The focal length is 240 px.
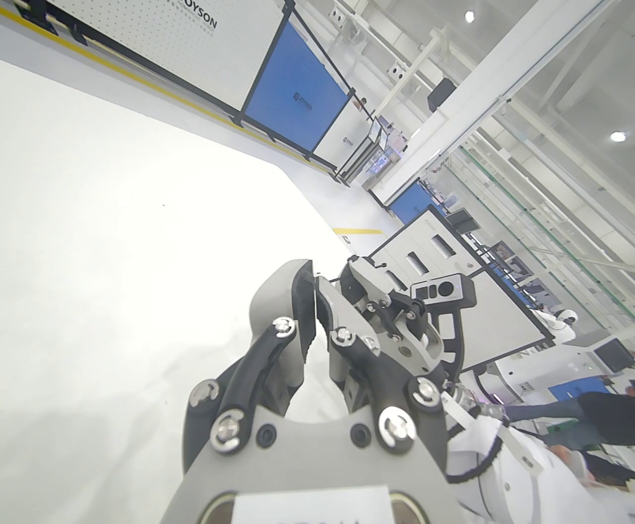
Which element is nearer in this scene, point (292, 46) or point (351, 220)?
point (292, 46)

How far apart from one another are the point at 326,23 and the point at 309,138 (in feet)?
11.963

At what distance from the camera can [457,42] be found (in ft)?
12.022

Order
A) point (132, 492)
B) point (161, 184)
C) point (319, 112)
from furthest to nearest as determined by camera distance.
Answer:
point (319, 112) > point (161, 184) > point (132, 492)

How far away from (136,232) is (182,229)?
5.3 cm

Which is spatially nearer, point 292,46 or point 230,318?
point 230,318

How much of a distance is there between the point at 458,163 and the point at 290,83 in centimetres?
399.8

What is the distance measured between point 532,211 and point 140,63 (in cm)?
589.4

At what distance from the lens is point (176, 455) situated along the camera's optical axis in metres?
0.157

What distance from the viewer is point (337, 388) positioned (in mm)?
292

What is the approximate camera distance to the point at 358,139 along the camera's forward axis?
10.514 ft

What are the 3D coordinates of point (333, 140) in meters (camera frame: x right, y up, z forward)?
(0.247, 1.828, 2.987)

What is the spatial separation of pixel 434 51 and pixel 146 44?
4314mm

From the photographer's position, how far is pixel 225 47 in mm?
1624

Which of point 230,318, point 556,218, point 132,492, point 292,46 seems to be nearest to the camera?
point 132,492

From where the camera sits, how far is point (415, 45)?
427.9 centimetres

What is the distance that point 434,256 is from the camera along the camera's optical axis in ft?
2.946

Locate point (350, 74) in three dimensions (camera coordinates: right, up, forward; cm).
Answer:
(76.0, 438.7, 481.0)

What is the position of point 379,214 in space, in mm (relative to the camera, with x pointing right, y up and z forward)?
(1078, 1035, 3738)

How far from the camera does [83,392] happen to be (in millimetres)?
147

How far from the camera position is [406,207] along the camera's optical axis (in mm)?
3929

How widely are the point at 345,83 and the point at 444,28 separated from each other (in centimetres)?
257.7
